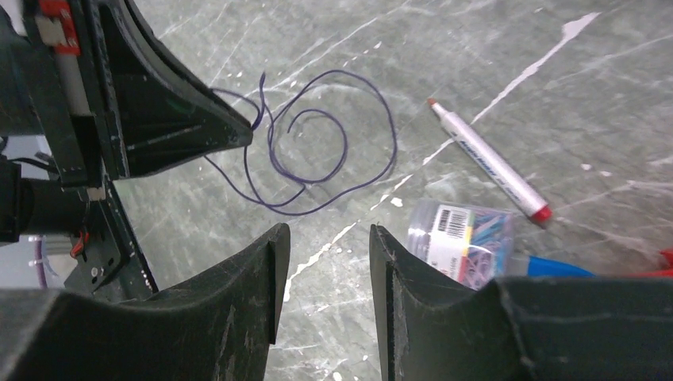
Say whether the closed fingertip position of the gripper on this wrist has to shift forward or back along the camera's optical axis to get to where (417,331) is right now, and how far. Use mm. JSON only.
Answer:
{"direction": "back", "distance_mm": 93}

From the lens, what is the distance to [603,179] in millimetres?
206

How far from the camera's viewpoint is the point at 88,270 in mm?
395

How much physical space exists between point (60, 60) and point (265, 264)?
0.112 m

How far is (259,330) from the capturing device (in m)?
0.095

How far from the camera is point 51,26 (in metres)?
0.118

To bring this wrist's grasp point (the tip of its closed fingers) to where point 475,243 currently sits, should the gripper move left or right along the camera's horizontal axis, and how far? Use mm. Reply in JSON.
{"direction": "right", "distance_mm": 76}

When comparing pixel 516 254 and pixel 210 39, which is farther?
pixel 210 39

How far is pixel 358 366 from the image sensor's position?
10.14 inches

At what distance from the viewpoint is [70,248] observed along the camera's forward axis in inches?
16.65

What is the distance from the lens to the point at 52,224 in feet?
1.205

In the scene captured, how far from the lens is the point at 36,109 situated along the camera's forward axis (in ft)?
0.438

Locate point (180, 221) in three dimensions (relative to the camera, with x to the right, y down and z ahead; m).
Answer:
(-0.167, 0.033, 0.354)

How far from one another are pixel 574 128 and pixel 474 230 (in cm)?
10.1

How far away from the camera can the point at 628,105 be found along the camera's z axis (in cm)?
20.4

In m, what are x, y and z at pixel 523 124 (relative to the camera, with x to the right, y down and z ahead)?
(0.120, -0.043, 0.228)

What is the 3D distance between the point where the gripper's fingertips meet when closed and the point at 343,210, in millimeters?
128

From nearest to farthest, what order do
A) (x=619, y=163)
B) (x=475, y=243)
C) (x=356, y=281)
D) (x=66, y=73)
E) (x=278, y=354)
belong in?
1. (x=66, y=73)
2. (x=475, y=243)
3. (x=619, y=163)
4. (x=356, y=281)
5. (x=278, y=354)

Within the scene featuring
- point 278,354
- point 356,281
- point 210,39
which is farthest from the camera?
point 210,39

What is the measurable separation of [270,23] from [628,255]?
336mm

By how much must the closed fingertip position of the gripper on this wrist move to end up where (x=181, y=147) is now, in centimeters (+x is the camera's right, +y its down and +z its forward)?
(-9.1, -4.4, 5.7)

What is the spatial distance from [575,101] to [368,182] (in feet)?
0.484

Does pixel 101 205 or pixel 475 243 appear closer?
pixel 475 243

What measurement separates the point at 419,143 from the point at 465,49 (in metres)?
0.075

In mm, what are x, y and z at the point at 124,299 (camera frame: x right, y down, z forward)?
(-240, 122, 375)

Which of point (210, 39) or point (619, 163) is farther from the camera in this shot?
point (210, 39)

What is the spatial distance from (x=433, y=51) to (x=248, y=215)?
21.0 cm
